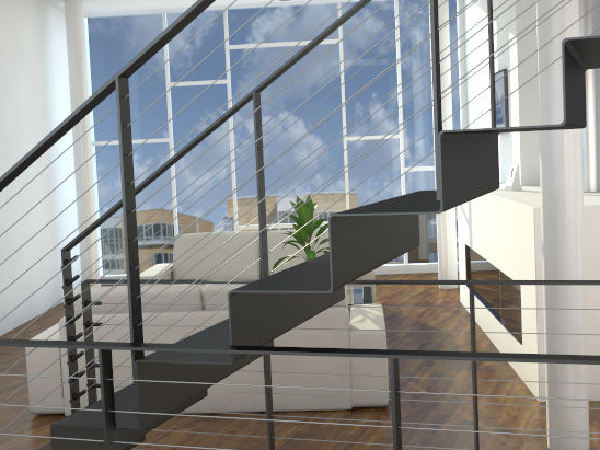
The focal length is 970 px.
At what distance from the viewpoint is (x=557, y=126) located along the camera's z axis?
1923mm

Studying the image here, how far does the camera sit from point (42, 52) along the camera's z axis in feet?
24.7

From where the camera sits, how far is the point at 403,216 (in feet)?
9.07

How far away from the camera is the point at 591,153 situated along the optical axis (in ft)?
16.9

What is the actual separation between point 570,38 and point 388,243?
2.79 ft

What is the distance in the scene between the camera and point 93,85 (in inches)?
342

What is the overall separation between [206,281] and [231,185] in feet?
17.9

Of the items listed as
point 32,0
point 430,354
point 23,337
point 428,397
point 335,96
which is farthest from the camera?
point 335,96

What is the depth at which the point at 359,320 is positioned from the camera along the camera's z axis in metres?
4.46

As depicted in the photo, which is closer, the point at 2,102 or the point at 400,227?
the point at 400,227

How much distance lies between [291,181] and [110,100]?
1.79 m

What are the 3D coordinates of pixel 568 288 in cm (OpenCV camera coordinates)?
(96, 23, 349)

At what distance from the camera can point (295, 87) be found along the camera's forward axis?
860cm

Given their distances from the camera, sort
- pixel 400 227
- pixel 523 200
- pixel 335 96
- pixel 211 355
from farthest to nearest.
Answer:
pixel 335 96
pixel 523 200
pixel 400 227
pixel 211 355

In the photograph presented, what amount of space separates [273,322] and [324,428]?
164cm

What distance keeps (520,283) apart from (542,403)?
1.46 metres

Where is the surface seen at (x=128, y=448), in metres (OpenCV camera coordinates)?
(-0.57, 0.74, 3.22)

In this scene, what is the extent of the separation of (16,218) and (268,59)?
2863 millimetres

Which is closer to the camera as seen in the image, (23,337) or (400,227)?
(400,227)

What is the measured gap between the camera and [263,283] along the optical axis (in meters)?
2.28

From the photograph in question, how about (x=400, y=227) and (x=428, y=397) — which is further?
(x=428, y=397)

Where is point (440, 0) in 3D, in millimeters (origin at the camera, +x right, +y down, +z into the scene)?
(1073, -1715, 7449)

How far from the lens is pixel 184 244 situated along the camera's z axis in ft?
22.9
